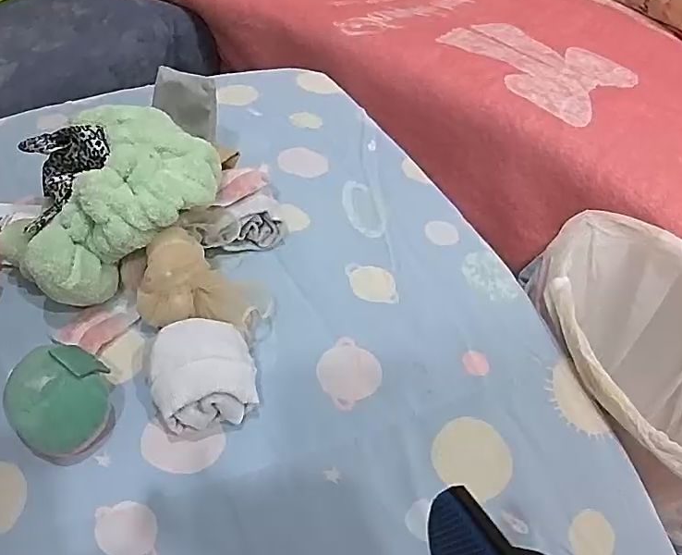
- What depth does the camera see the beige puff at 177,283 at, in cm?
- I'd estimate 33.8 centimetres.
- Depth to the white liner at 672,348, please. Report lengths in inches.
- I'd estimate 20.4 inches.
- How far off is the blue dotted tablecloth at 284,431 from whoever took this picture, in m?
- The blue dotted tablecloth at 284,431 sits about 0.325 metres away.
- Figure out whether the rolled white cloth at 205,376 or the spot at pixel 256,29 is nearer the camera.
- the rolled white cloth at 205,376
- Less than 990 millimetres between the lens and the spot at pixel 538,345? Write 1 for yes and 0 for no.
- 1
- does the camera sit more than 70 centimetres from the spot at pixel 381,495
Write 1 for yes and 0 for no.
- 0
